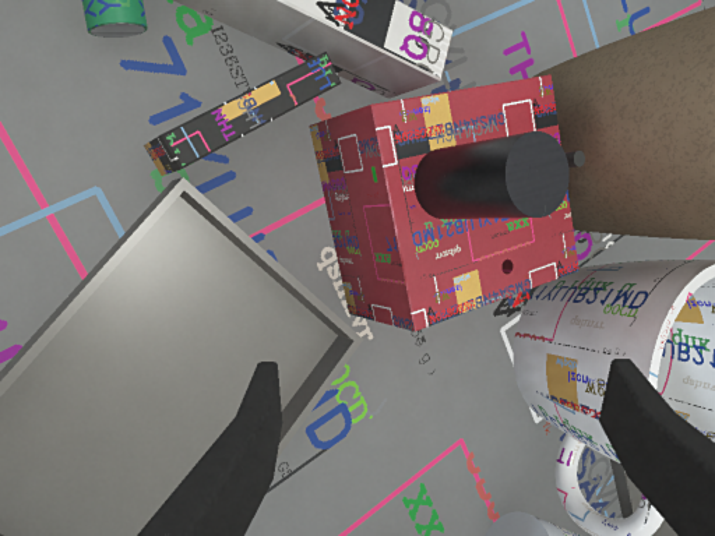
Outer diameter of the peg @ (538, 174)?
24 mm

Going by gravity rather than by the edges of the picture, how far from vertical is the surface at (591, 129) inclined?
2°

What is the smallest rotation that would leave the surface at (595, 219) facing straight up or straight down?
86°

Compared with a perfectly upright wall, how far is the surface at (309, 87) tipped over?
89°

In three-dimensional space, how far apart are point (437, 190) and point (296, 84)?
59 mm

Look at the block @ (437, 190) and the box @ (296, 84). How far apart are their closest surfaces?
9 mm

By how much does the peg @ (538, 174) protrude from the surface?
45 mm

